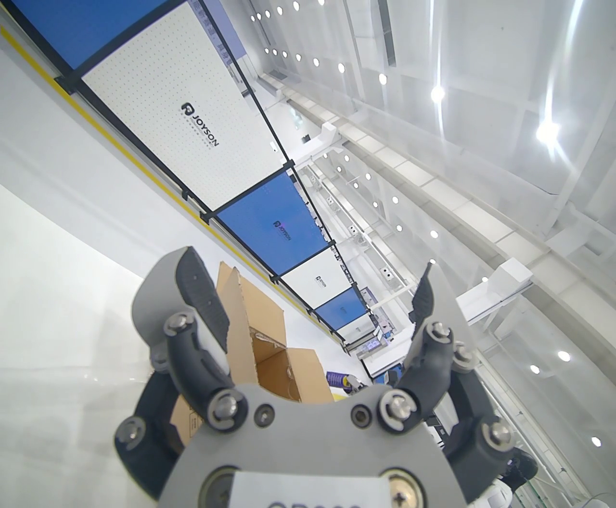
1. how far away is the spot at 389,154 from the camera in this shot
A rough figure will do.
Roughly 970 cm.
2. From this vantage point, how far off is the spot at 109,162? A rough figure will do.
Maybe 158 cm.
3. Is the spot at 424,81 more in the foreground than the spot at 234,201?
Nope.
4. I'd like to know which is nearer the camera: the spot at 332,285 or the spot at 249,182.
the spot at 249,182
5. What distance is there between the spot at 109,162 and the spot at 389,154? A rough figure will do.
Around 1005 cm.
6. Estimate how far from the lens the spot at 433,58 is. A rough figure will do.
I'd say 646 cm.
